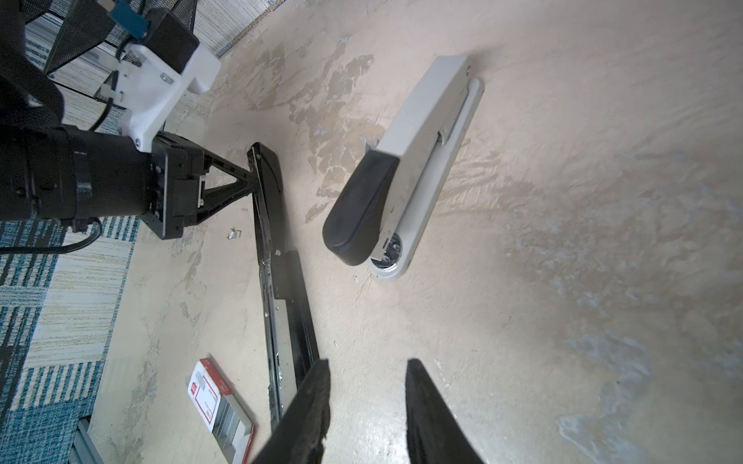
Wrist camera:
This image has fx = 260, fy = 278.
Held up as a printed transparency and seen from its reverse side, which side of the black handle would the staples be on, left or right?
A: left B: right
B
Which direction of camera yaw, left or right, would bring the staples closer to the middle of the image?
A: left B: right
A
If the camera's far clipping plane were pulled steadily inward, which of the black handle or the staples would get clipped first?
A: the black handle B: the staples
B
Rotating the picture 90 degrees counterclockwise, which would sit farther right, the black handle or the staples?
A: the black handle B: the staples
B
